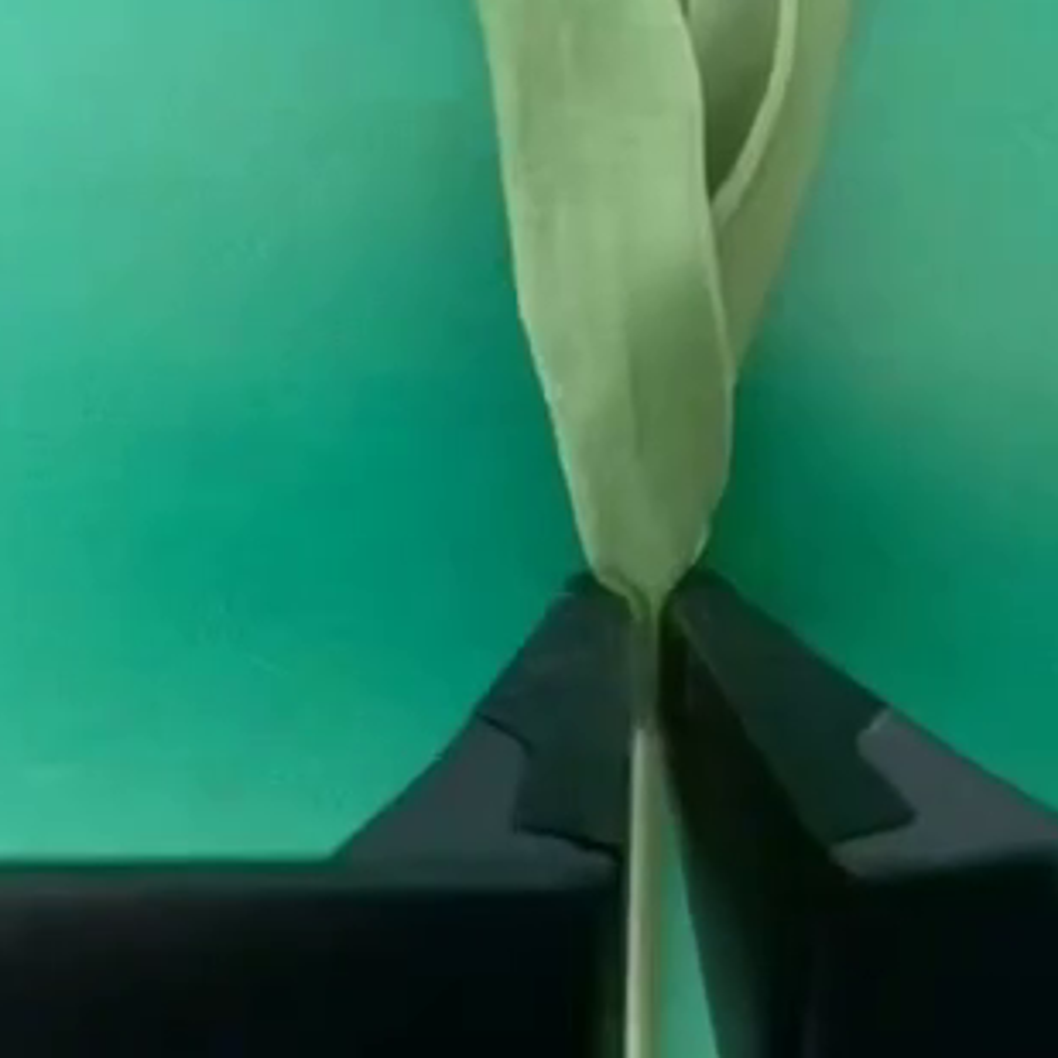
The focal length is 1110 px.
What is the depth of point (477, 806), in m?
0.062
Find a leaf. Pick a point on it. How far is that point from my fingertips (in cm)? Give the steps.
Where the fingertips would meet: at (621, 630), depth ≈ 10.9 cm
Leaf: at (590, 46), depth ≈ 9.4 cm
Forward = object depth − fingertip depth = 9.4 − 10.9 = -1.5 cm
Right of the fingertips ≈ -0.4 cm
Down from the fingertips ≈ -5.2 cm
Straight-line distance = √(forward² + right² + down²) = √((-1.5)² + (-0.4)² + (-5.2)²) = 5.4 cm
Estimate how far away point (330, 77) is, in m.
0.110
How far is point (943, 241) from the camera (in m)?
0.114
